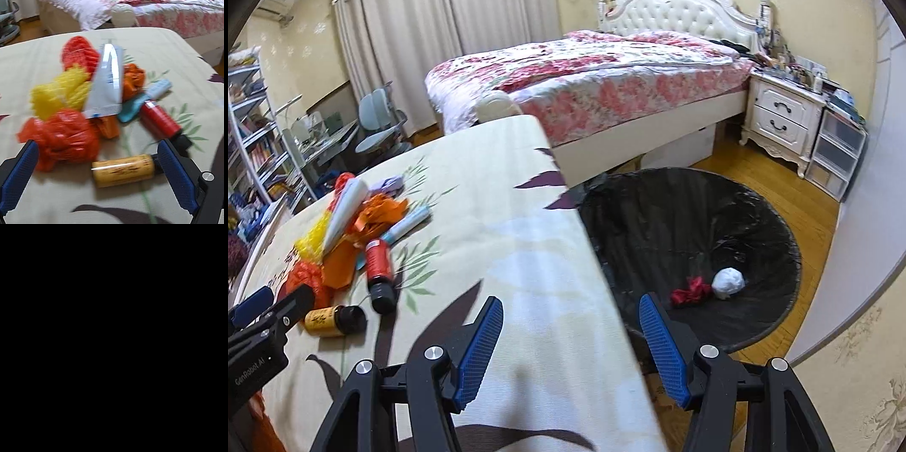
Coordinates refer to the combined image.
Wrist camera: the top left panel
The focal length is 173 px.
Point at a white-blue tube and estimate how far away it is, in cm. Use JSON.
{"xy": [106, 83], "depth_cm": 16.8}
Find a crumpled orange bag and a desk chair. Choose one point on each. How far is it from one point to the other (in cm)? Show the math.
Crumpled orange bag: pixel (67, 140), depth ~ 13.5 cm
Desk chair: pixel (0, 8), depth ~ 187.6 cm
Difference across the image ~ 182.3 cm
Depth difference = 187.6 - 13.5 = 174.1 cm
Straight-line distance = sqrt(difference across the image**2 + depth difference**2) = sqrt(182.3**2 + 174.1**2) = 252.1 cm
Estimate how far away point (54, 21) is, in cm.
153.2
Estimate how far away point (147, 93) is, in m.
0.209
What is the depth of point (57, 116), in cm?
14.5
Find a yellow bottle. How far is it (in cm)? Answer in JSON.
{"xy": [123, 170], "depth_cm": 12.9}
